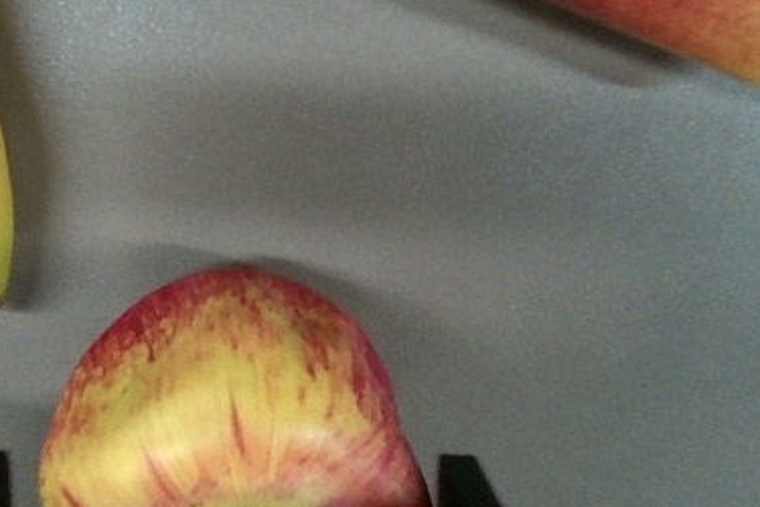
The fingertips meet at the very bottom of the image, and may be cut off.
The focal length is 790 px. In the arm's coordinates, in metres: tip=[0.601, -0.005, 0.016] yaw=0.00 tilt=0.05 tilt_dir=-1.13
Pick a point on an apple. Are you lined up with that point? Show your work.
Apple: at (236, 477)
Where the gripper would land: (222, 502)
Offset right in the image: about 0.005 m
Offset up in the image: about 0.027 m
Image right, in the arm's axes = (cos(yaw), sin(yaw)) = (cos(0.00), sin(0.00)) = (1.000, 0.000)
Image up, in the arm's axes = (-sin(yaw), cos(yaw)) = (0.000, 1.000)
Move = offset right * image right + offset up * image up = 0.005 * (1.000, 0.000) + 0.027 * (0.000, 1.000) = (0.005, 0.027) m
Goal = tip + move = (0.601, -0.005) + (0.005, 0.027) = (0.606, 0.022) m
Distance to move = sqrt(0.005^2 + 0.027^2) = 0.027 m
Lined up (within 0.02 m)? 0.027 >= 0.02, so no
